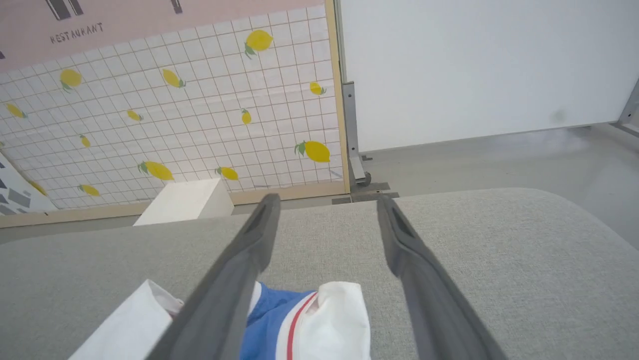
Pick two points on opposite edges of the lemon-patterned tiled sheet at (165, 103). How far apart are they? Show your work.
Physical size ≈ 48.7 cm
Opposite edges: (158, 35), (174, 180)
Size in the image = √((174 - 158)² + (180 - 35)²) = 146 px
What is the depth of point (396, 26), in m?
0.781
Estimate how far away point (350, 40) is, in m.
0.805
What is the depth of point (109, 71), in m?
0.691
